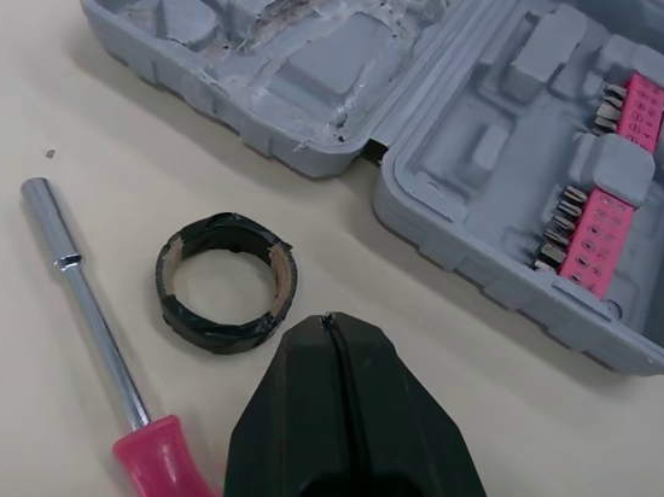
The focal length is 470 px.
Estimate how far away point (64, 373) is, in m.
0.131
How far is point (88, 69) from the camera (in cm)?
18.0
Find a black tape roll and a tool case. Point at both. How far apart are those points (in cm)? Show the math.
Black tape roll: pixel (232, 232), depth ≈ 14.6 cm
Tool case: pixel (518, 121), depth ≈ 18.7 cm
Offset across the image ≈ 12.1 cm
Depth offset = 18.7 - 14.6 = 4.1 cm
Distance = √(offset across the image² + depth offset²) = √(12.1² + 4.1²) = 12.8 cm
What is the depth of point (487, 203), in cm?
16.6
